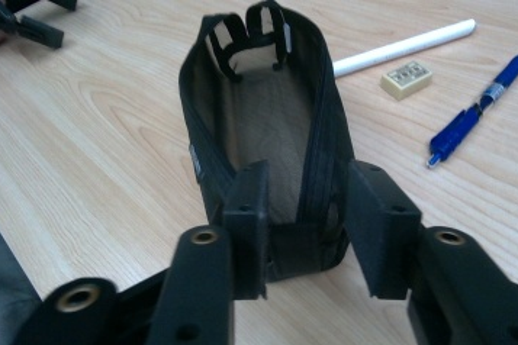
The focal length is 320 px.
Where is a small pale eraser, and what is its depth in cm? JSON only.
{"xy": [407, 80], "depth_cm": 24.3}
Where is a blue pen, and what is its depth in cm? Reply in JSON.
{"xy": [449, 138], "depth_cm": 21.1}
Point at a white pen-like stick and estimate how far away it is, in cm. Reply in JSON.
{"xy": [427, 39], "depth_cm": 27.4}
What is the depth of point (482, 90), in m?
0.24
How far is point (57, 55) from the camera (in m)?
0.37
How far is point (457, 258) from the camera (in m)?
0.06
